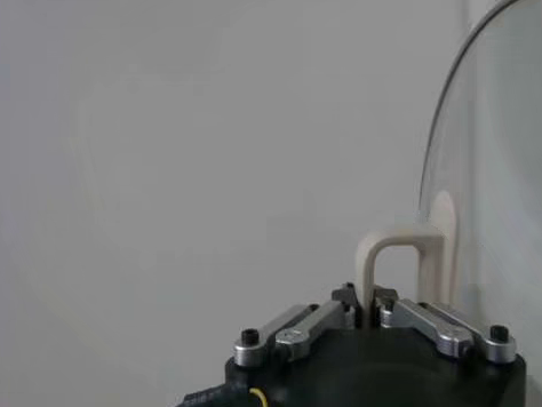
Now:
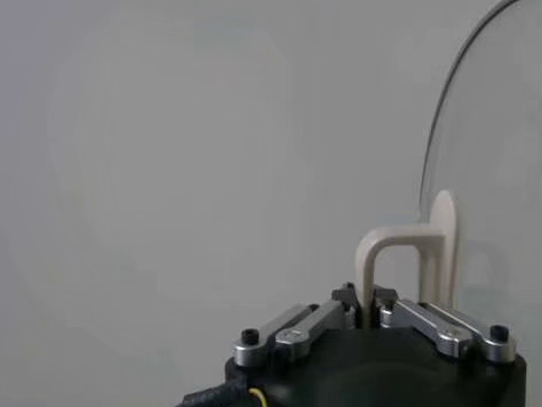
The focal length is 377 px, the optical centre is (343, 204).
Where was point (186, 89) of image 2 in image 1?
out of view
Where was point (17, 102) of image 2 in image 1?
out of view
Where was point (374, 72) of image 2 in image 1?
out of view
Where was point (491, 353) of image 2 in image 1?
on the gripper
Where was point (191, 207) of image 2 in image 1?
out of view
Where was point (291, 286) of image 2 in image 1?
[91, 117]
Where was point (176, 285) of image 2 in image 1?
out of view
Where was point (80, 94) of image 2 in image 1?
out of view
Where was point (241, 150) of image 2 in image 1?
out of view
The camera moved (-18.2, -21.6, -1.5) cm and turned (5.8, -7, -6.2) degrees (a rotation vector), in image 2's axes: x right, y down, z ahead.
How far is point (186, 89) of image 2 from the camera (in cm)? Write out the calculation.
In image 1: out of view, so can't triangulate
Depth by eye: about 53.3 cm
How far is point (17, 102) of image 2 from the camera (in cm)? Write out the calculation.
In image 1: out of view, so can't triangulate
Depth by eye: about 57.6 cm
